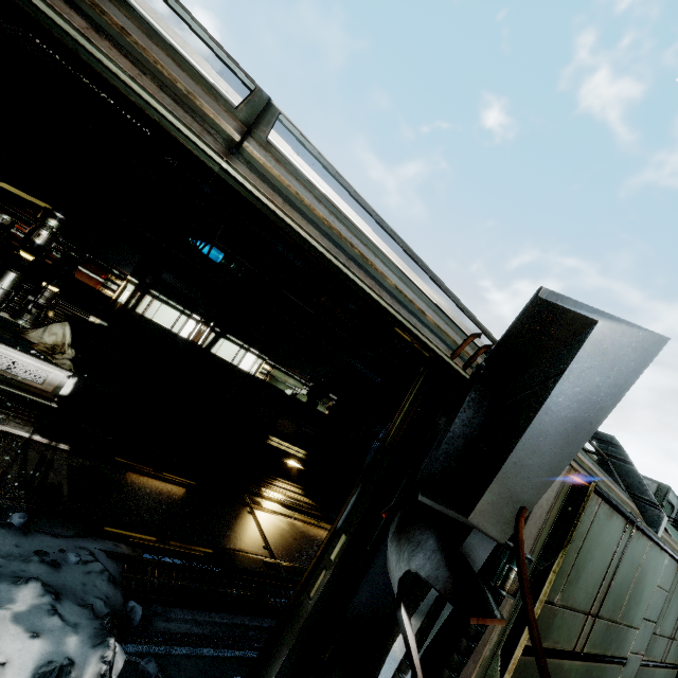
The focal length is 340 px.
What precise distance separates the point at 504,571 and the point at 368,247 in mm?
1732

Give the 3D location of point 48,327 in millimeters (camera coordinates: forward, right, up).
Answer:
(6980, -5988, 229)

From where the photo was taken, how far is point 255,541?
536cm

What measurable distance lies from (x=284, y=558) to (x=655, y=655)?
17.9ft

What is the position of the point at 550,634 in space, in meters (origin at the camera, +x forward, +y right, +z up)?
(2.90, 1.81, -2.52)

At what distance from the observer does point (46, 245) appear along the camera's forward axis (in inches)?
241

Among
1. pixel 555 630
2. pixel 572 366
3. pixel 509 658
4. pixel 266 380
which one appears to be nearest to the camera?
pixel 572 366

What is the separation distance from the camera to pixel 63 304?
25.1 feet

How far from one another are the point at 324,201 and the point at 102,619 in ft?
10.2

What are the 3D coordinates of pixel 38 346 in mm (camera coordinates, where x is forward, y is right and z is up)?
(6477, -5738, -152)

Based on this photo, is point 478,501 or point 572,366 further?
point 478,501

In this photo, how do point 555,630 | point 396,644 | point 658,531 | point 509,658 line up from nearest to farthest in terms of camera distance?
point 396,644, point 509,658, point 555,630, point 658,531

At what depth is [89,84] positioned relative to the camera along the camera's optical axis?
4.74 m

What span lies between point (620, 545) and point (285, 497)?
6238 mm

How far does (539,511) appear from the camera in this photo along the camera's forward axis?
2773 mm

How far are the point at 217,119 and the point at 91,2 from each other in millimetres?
521

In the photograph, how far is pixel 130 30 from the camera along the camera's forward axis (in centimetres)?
135

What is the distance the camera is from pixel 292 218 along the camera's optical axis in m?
1.56

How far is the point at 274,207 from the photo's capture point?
1.38m

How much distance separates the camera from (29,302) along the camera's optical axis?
616 centimetres

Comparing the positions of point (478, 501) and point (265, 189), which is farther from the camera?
point (265, 189)

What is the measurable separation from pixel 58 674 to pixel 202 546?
2.82m

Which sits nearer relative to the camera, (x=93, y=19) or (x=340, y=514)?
(x=93, y=19)
